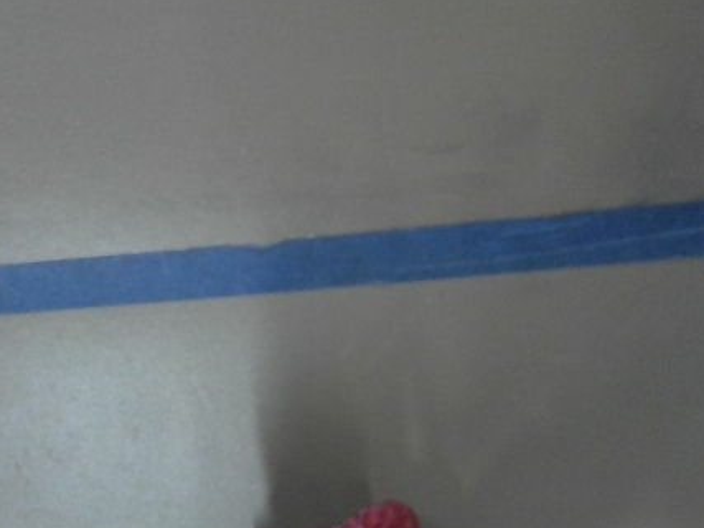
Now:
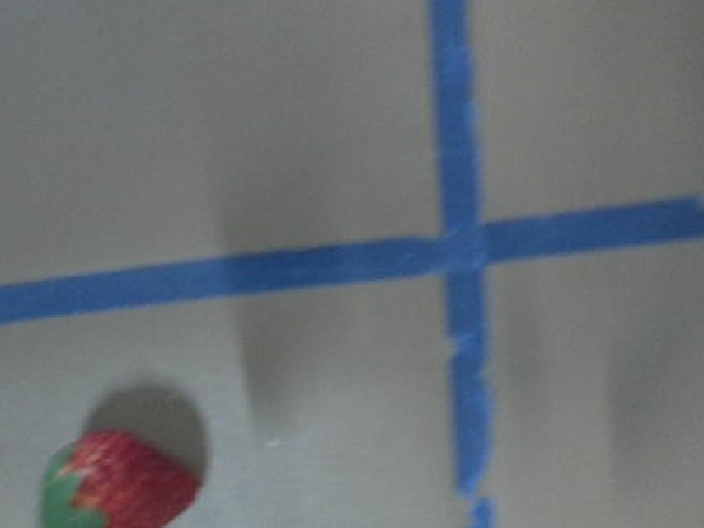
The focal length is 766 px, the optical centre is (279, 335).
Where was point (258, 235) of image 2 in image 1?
out of view
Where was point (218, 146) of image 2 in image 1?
out of view
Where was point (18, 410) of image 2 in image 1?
out of view
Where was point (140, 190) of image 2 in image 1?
out of view
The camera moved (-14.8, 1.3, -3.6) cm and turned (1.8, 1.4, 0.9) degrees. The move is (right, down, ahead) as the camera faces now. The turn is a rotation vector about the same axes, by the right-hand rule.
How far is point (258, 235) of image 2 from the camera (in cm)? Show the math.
Match in image 1: out of view, so can't triangulate
Depth by eye ≈ 19.6 cm
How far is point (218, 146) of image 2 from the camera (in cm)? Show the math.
Match in image 1: out of view, so can't triangulate
Depth by eye ≈ 19.3 cm
